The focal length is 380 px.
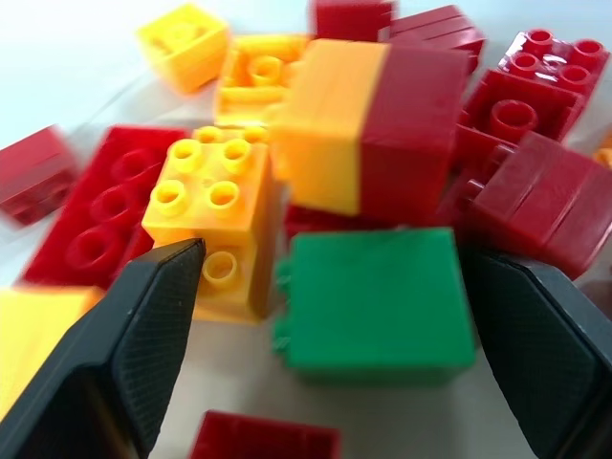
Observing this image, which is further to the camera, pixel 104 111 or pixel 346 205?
pixel 104 111

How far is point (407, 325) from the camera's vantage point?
0.262 ft

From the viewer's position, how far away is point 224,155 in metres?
0.106

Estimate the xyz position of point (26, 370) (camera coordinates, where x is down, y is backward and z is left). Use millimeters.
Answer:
(32, -84, 64)

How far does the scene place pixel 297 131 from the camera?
0.275 feet

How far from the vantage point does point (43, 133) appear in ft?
0.483

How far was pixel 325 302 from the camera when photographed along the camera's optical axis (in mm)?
85

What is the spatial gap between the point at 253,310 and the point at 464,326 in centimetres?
5.3

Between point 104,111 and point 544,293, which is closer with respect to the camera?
point 544,293

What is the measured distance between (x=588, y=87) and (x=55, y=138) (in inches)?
7.54

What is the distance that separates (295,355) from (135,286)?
0.035 meters

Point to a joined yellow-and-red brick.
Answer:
[367,134]

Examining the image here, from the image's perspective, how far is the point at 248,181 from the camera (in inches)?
4.09

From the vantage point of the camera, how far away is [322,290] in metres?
0.086

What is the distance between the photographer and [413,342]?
0.256ft

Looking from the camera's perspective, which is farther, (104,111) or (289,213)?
(104,111)

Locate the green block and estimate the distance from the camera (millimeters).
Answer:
[375, 308], 82 millimeters

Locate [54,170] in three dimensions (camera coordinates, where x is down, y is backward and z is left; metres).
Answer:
(-0.021, -0.132, 0.089)
